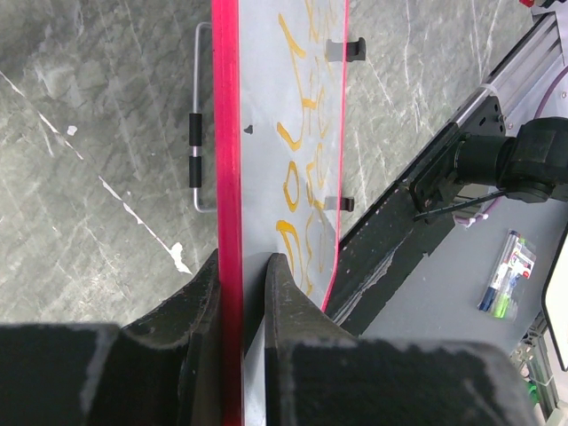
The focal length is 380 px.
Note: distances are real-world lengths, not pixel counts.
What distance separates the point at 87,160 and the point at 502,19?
0.561 meters

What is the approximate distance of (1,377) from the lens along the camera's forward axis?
0.030 meters

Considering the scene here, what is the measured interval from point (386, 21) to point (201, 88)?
229 millimetres

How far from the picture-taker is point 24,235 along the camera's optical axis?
26.2 centimetres

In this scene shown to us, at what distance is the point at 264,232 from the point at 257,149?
0.093ft

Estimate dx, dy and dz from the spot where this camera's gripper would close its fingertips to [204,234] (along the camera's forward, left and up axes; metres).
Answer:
(0.193, 0.059, -0.001)

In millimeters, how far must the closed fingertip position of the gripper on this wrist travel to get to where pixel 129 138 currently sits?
193

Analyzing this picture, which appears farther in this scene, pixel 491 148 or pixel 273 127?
pixel 491 148

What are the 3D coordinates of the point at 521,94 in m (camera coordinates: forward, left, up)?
(0.592, -0.358, 0.179)

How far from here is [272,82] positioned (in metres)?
0.129

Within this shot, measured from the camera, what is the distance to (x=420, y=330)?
1.826 feet

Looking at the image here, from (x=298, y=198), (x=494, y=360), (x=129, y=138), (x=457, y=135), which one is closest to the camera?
(x=494, y=360)

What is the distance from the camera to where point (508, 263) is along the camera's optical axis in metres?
0.649

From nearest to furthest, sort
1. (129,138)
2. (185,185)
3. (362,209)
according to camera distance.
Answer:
(129,138) → (185,185) → (362,209)

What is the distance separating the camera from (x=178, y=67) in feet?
0.990

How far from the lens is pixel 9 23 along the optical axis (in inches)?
9.32

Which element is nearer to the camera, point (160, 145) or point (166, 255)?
point (160, 145)

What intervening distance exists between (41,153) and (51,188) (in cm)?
2.6

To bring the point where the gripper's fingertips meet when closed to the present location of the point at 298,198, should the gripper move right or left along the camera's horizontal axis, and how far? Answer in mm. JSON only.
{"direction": "right", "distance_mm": 20}

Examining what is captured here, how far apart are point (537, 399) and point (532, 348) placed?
6.33 inches

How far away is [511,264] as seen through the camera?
0.653 metres

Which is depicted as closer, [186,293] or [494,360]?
[494,360]

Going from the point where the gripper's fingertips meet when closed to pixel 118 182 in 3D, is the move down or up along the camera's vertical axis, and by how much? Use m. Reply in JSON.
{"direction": "up", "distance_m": 0.042}

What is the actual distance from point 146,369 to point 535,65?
729 mm

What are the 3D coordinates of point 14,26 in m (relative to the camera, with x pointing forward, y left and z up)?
(0.239, 0.175, 0.121)

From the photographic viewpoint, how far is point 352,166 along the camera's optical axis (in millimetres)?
426

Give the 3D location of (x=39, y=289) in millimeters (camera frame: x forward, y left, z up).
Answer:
(275, 182, -57)
